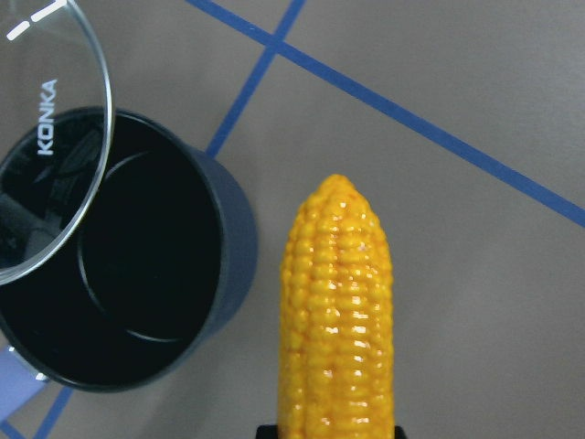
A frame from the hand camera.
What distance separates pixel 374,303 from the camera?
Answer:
Close to 12.8 centimetres.
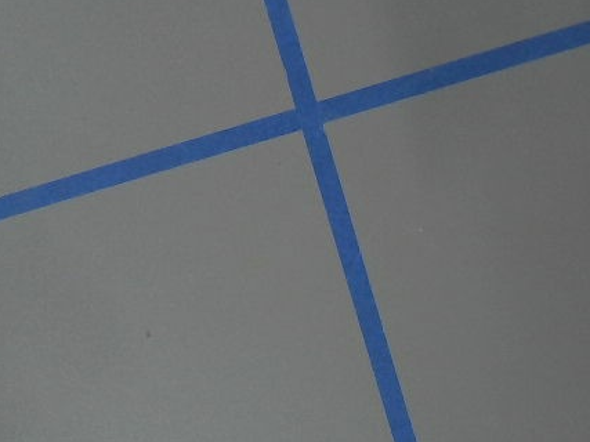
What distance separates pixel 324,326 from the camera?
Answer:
Close to 29.8 centimetres.
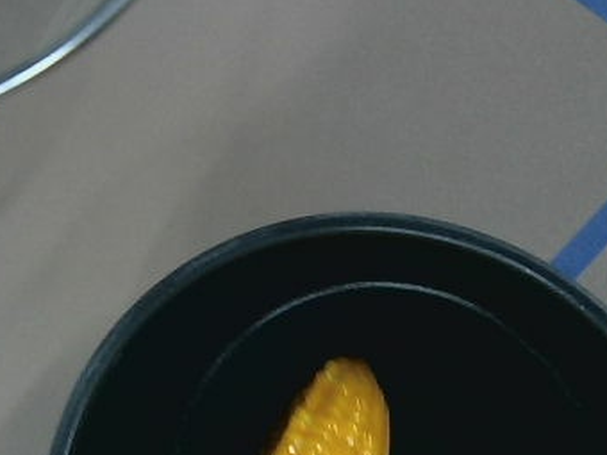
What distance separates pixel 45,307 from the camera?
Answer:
Close to 31.6 centimetres.
